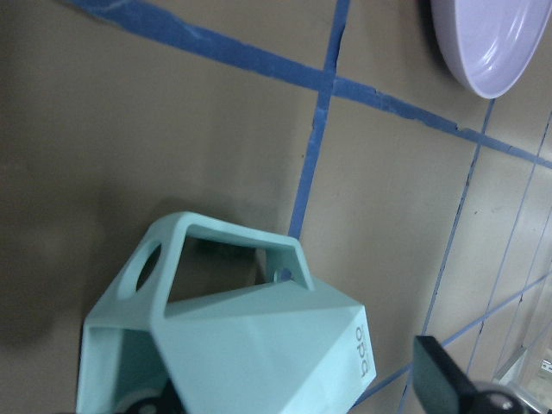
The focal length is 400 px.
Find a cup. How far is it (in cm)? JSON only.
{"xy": [260, 346], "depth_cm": 13.3}
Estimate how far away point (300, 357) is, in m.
0.141
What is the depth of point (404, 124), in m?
0.267
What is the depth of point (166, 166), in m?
0.149
